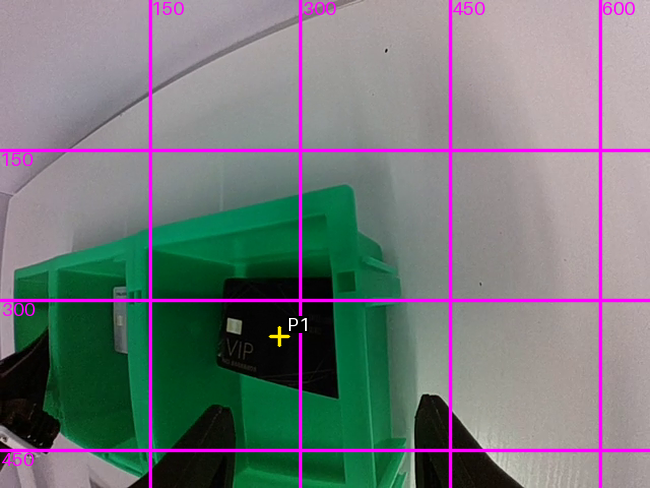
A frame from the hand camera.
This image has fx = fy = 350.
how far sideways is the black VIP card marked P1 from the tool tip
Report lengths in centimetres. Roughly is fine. left: 2
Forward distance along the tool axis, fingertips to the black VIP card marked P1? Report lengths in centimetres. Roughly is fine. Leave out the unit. 8
